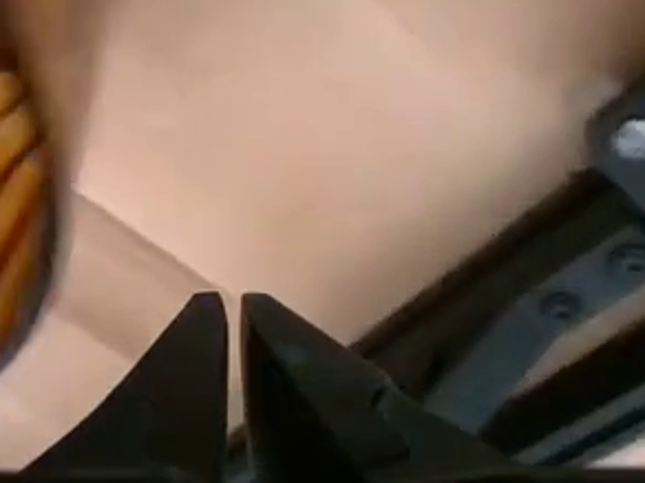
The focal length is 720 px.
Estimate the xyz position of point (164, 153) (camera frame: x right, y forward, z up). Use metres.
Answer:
(-0.042, 0.187, 0.024)

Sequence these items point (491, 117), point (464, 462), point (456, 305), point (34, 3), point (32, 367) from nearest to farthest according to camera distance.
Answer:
point (464, 462) < point (34, 3) < point (491, 117) < point (456, 305) < point (32, 367)

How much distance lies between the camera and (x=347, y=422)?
7.0 centimetres

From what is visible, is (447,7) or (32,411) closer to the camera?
(447,7)

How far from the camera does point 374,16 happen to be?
0.552 feet

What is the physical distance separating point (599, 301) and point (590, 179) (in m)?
0.031

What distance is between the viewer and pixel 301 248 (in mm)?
206

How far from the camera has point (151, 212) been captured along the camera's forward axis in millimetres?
198

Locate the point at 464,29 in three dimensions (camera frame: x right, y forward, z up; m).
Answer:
(0.032, 0.171, 0.049)

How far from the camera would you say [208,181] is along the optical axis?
0.193m

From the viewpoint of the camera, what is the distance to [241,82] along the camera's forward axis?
0.176m

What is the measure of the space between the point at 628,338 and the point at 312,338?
5.64 inches

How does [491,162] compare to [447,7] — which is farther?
[491,162]

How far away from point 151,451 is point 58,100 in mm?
140

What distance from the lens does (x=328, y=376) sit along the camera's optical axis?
0.080 metres

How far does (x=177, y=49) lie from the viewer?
0.171 metres

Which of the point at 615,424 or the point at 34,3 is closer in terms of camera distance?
the point at 34,3

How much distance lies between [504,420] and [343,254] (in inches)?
2.55

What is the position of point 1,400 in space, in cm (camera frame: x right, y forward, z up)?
(-11.5, 24.3, -5.8)

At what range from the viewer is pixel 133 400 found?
0.069 metres

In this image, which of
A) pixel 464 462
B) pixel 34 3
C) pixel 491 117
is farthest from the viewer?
pixel 491 117

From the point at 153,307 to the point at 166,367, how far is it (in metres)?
0.146

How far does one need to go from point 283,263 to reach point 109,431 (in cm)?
14.7
